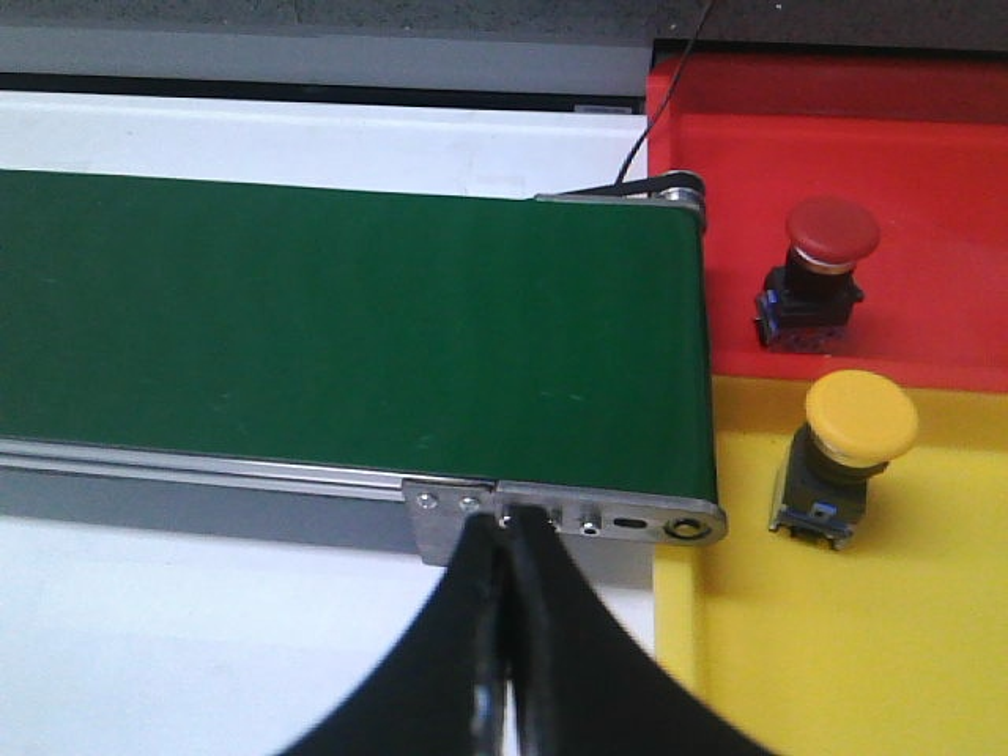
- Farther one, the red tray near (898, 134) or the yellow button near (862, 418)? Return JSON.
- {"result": "red tray"}
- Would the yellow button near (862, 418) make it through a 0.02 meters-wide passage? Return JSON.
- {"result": false}
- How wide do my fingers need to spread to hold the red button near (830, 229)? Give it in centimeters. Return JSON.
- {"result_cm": 3.7}
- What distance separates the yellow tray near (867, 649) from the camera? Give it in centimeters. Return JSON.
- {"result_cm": 30.1}
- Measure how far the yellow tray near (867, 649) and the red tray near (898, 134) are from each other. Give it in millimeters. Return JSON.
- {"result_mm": 333}
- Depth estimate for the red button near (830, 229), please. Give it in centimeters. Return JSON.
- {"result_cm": 33.2}
